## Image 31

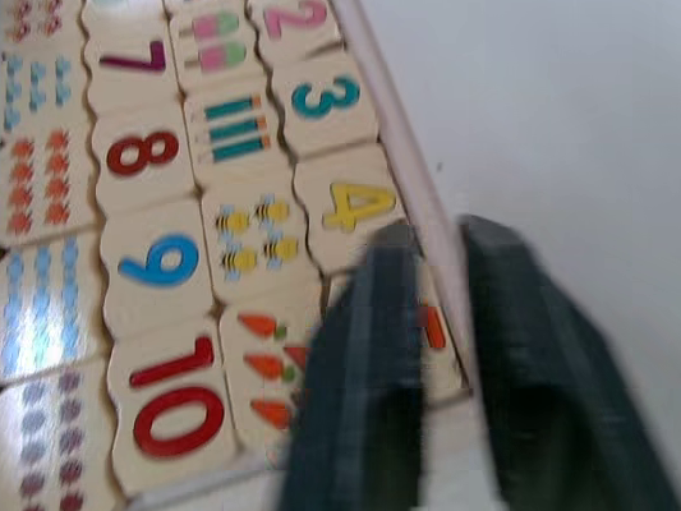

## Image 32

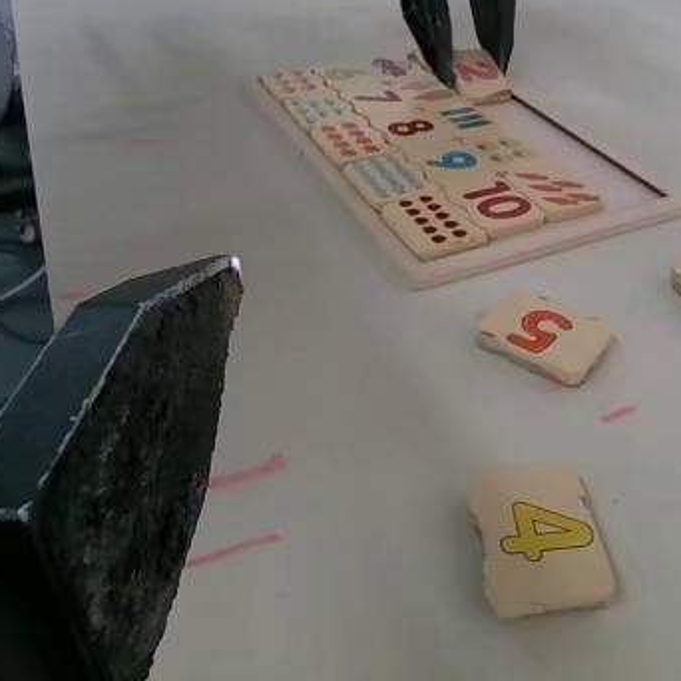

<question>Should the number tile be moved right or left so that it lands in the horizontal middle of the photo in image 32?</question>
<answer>left</answer>
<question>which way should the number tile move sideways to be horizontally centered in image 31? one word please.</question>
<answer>right</answer>
